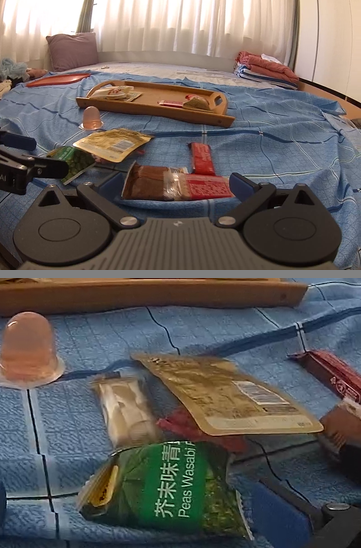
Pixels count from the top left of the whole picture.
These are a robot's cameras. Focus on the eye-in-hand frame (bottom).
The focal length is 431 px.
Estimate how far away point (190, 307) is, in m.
0.36
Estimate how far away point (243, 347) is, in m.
0.31
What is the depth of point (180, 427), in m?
0.20
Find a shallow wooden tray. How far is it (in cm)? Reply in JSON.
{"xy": [100, 296], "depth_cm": 34.0}
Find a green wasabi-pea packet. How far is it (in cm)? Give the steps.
Pixel: (169, 488)
Opposite edges: (92, 476), (236, 492)
Apparent size = sqrt((236 - 92)^2 + (492 - 476)^2) = 145 px
Actual size: about 6.0 cm
Depth = focal length * actual size / apparent size = 431 * 6.0 / 145 = 17.8 cm
